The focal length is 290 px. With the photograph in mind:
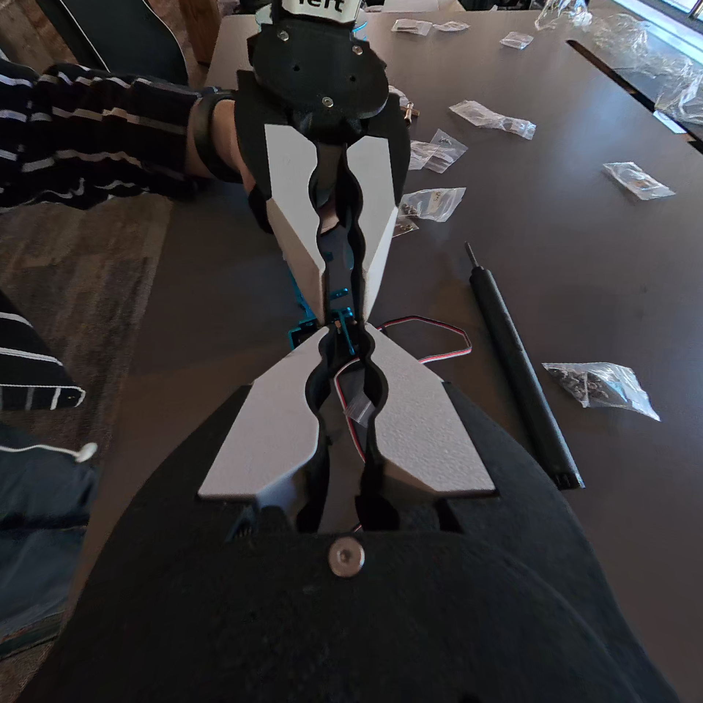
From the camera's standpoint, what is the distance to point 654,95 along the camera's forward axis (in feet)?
1.326

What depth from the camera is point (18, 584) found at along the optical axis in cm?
47.4

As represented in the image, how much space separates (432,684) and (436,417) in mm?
53

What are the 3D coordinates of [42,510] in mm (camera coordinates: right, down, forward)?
(-628, 323, 599)

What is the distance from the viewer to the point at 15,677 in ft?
2.647

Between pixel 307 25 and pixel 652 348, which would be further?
pixel 652 348

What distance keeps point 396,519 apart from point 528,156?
0.394 meters

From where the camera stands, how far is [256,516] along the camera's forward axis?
6.2 cm

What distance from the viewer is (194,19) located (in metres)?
2.525

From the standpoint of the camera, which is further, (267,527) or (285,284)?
(285,284)

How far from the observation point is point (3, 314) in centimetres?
28.5

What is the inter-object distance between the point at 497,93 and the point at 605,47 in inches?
10.78

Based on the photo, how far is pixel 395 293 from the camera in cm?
23.3

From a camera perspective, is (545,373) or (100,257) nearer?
(545,373)

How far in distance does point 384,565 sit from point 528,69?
0.656m

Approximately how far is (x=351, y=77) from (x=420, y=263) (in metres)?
0.129

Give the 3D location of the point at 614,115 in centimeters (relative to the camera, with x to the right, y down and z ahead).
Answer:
(33.9, -30.4, 37.9)

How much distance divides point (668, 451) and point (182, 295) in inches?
13.44

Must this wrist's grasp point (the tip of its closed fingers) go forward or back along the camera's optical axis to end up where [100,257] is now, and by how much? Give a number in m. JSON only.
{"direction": "forward", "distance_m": 1.516}

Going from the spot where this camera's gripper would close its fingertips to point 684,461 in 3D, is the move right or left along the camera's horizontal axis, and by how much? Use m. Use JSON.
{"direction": "right", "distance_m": 0.200}

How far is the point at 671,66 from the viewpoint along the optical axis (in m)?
0.414

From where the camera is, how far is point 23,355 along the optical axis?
11.49 inches

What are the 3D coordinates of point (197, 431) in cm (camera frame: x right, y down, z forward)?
(-4.1, 2.1, 7.9)

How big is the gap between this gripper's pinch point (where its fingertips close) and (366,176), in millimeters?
79

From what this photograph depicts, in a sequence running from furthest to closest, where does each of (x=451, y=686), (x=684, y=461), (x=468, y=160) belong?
(x=468, y=160), (x=684, y=461), (x=451, y=686)

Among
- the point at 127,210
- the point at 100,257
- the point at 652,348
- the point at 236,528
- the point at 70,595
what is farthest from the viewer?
the point at 127,210

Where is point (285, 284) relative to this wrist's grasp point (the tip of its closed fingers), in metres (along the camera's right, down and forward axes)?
(-0.051, -0.040, 0.082)
